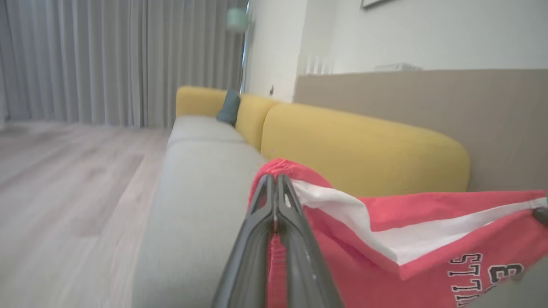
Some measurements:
depth excess of the spot at pixel (83,45) over the spot at pixel (254,246): 250.1 centimeters
which nearer the spot at pixel (471,121) vs the spot at pixel (502,226): the spot at pixel (502,226)
the spot at pixel (126,287) z-depth: 70.6 centimeters
viewer distance to the spot at pixel (122,293): 68.8 centimeters
the spot at pixel (46,62) depth value: 247.3 centimeters
Euclidean the spot at pixel (254,246)–the spot at pixel (126,287): 91.2 centimeters
